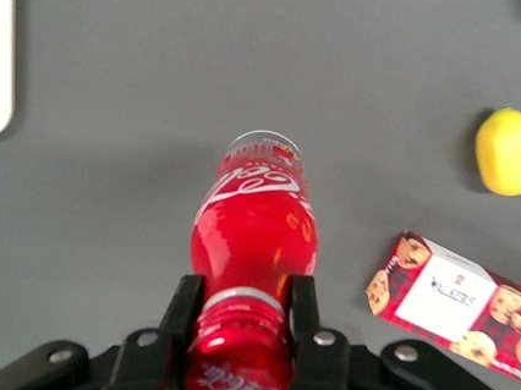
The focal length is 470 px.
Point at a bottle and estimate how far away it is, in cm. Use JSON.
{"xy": [253, 242], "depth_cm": 16.8}
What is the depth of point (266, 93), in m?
0.45
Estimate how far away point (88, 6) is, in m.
0.42
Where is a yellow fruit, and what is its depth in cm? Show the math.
Position in the image: (508, 142)
Opposite edges: (510, 108), (510, 195)
Size in the image = 195 - 108 = 87 px
Real size ~ 8.0 cm
Distance from the camera = focal length * real size / size in the image = 470 * 8.0 / 87 = 43.2 cm
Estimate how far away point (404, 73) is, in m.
0.45
